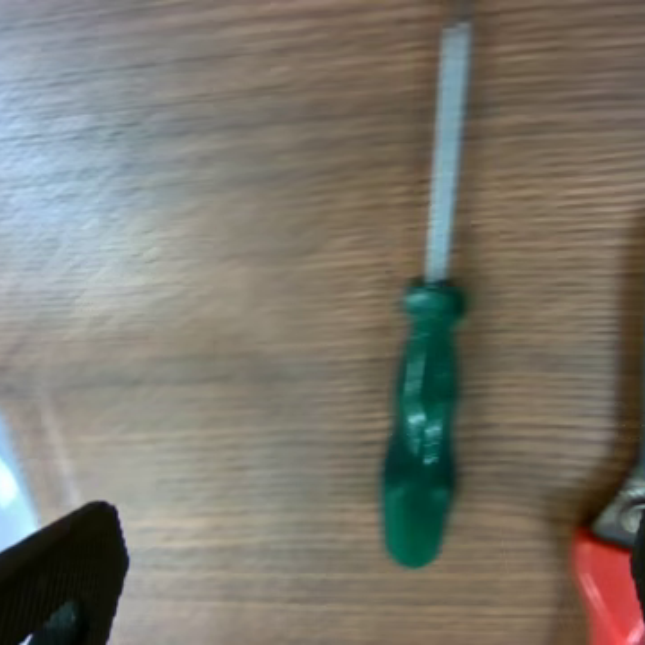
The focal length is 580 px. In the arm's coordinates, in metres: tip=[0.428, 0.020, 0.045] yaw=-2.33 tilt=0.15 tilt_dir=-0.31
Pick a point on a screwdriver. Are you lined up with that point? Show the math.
Screwdriver: pixel (418, 472)
Where the gripper would land: (392, 418)
Error right in the image: about 0.007 m
Error up in the image: about -0.013 m
Image right, in the arm's axes = (cos(yaw), sin(yaw)) = (cos(-2.33), sin(-2.33)) = (-0.688, -0.725)
Image up, in the arm's axes = (-sin(yaw), cos(yaw)) = (0.725, -0.688)
Move = error right * image right + error up * image up = 0.007 * (-0.688, -0.725) + (-0.013) * (0.725, -0.688) = (-0.014, 0.004) m
New position = tip + move = (0.428, 0.020) + (-0.014, 0.004) = (0.414, 0.024) m
Length of the move = sqrt((-0.014)^2 + 0.004^2) = 0.015 m
Lined up (within 0.02 m)? 0.015 < 0.02, so yes
